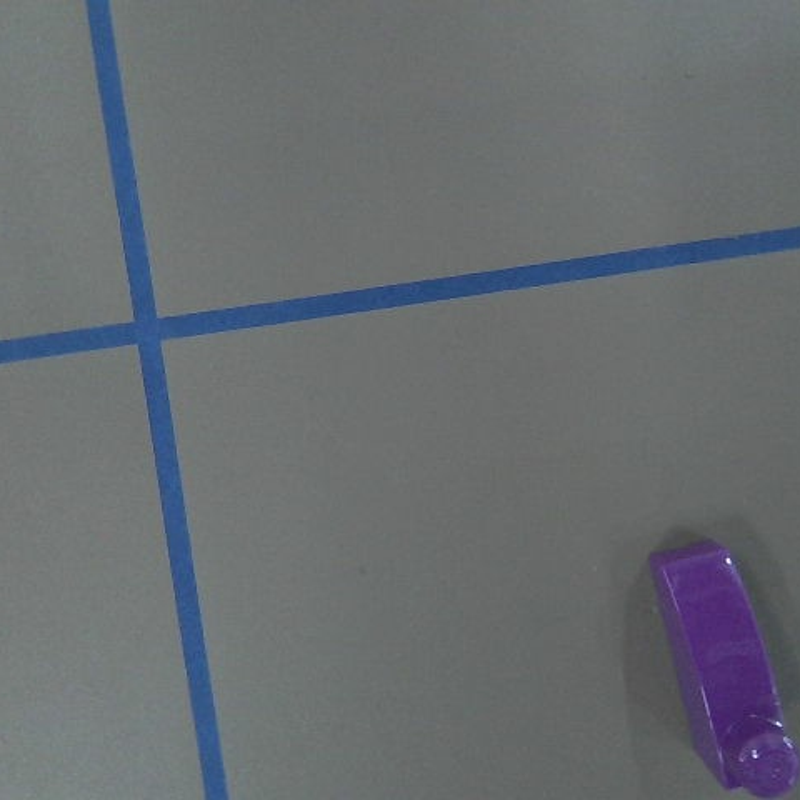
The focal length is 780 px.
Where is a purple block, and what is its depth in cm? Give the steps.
Pixel: (742, 742)
Edge pixels: (680, 686), (767, 657)
Size in the image = √((767 − 680)² + (686 − 657)²) = 92 px
Real size ≈ 4.0 cm
Depth = focal length × real size / size in the image = 780 × 4.0 / 92 = 33.9 cm
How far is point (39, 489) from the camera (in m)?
0.342
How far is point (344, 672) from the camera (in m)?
0.351
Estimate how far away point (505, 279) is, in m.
0.353
